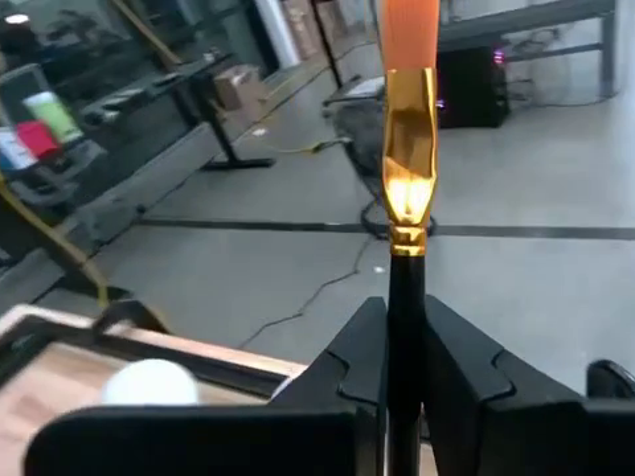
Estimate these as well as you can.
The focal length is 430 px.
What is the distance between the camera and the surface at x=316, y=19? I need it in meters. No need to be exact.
3.22 m

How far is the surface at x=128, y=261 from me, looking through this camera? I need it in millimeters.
2665 mm

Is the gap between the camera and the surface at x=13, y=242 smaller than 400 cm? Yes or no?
yes

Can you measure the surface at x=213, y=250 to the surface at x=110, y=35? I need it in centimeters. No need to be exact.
234 cm

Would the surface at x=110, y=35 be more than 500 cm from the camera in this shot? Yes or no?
no

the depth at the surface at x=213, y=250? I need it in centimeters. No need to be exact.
242 cm

